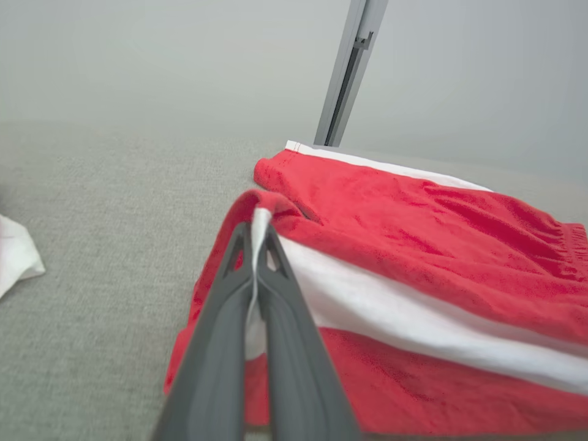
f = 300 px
Operator: Roughly how far is pixel (580,61) from pixel (38,166) in the actual scene, in centimetres? Leave out the unit.
Robot: 106.1
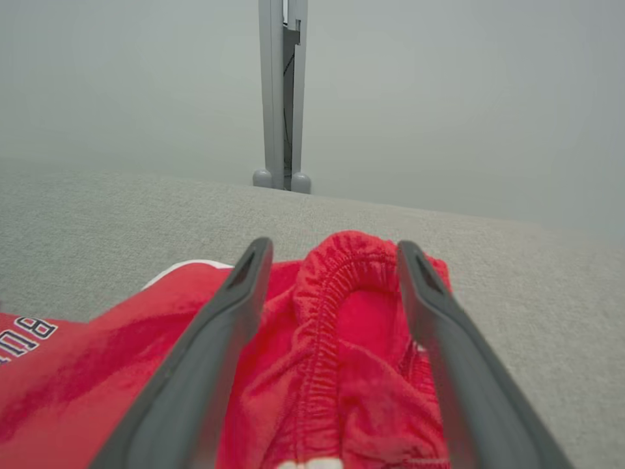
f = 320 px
Operator: Roughly how far is pixel (15,348) from pixel (495,42) in the actual scene, in centimetres? Leave out the unit.
Robot: 61.6
